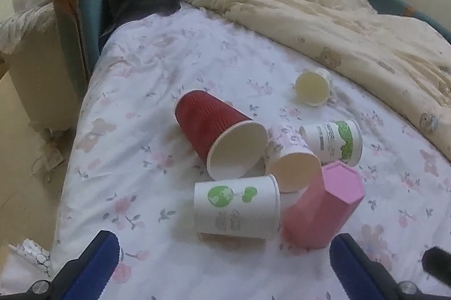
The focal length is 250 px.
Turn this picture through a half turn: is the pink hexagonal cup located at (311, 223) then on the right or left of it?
left
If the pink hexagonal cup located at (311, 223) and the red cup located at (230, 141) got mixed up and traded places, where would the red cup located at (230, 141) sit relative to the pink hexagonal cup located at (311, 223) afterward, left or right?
right
